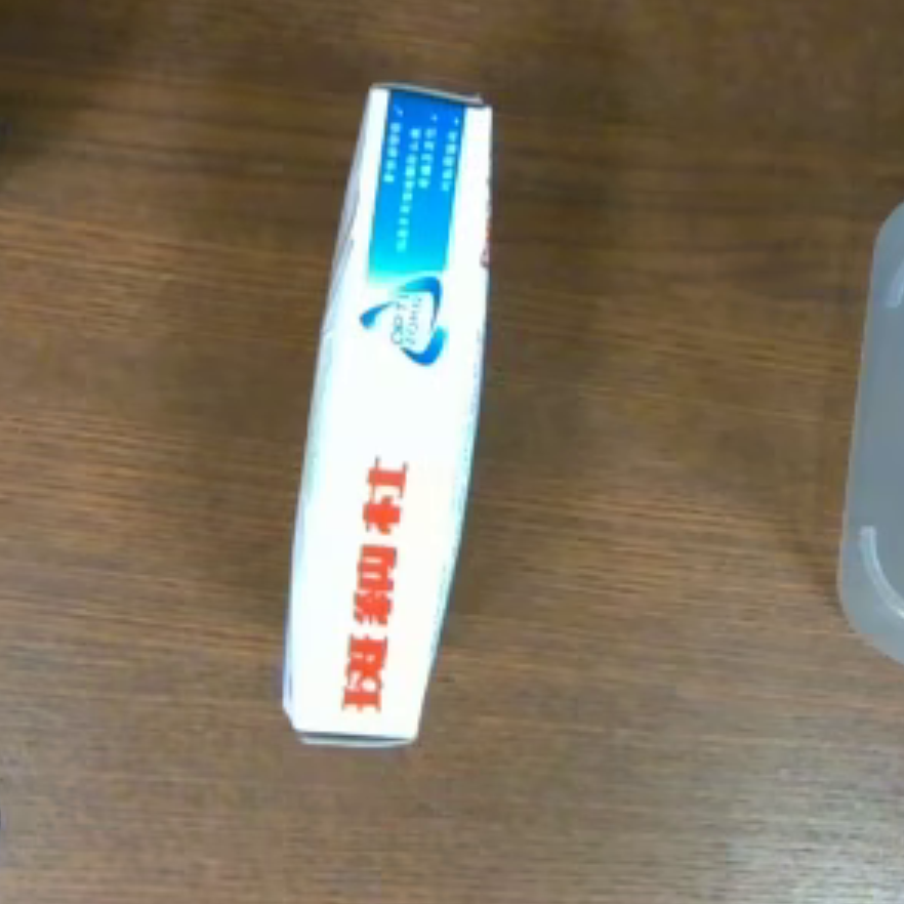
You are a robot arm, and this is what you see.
I'm wondering whether the box near (395, 410) is less wide than 58 mm.
(1) Yes
(2) No
Answer: (1) Yes
Give the true size of the box near (395, 410) along its longest axis.
(1) 80 mm
(2) 184 mm
(3) 121 mm
Answer: (3) 121 mm
The box near (395, 410) is how far from the camera?
(1) 187 mm
(2) 117 mm
Answer: (1) 187 mm
